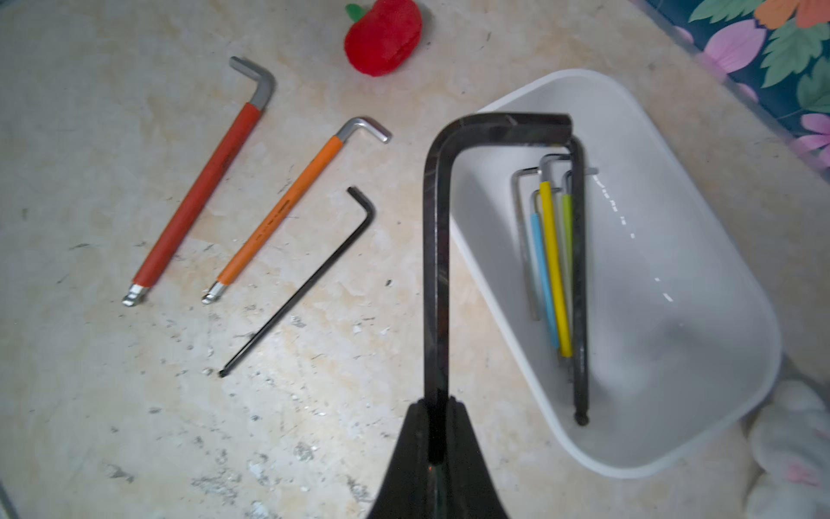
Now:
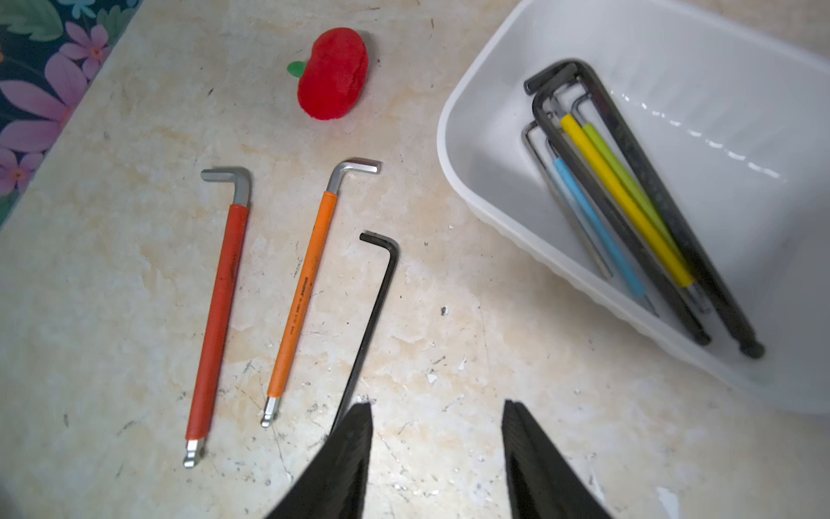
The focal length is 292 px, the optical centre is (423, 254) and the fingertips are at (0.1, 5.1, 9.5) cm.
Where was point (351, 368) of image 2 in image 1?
[296, 291]
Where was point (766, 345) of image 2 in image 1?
[591, 419]
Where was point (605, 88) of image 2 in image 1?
[585, 175]
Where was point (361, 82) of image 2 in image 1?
[404, 56]
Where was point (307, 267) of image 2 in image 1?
[292, 191]
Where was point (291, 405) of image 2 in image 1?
[233, 296]
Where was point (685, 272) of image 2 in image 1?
[569, 347]
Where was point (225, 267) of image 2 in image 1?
[221, 155]
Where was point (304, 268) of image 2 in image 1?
[289, 190]
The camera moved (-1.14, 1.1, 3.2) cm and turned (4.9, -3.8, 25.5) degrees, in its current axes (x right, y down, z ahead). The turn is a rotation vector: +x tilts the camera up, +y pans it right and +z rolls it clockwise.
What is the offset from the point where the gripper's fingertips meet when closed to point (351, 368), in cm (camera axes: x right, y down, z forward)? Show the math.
In image 1: (296, 291)
Lens distortion: small
Corrected for the turn = (296, 291) rotated by (-4.9, 3.8, -25.5) degrees = (349, 362)
Shift in y = 362 − 368 = -6 px, too small to triangulate
Depth ≈ 22.0 cm
Right of the camera ≈ -5.4 cm
Down from the camera ≈ 8.0 cm
Offset = (right, down, depth) − fingertips = (-5.4, 8.0, 22.0) − (0.1, 5.1, 9.5) = (-5.5, 2.9, 12.5) cm
Would the fingertips close on that exact spot? no
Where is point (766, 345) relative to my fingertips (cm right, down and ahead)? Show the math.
In image 1: (591, 419)
Lens distortion: small, but non-square pixels can throw off triangulation
Depth ≈ 17.3 cm
Right of the camera ≈ 20.4 cm
Down from the camera ≈ 5.1 cm
Offset = (right, down, depth) − fingertips = (20.4, 5.1, 17.3) − (0.1, 5.1, 9.5) = (20.3, 0.0, 7.8) cm
Would the fingertips close on that exact spot? no
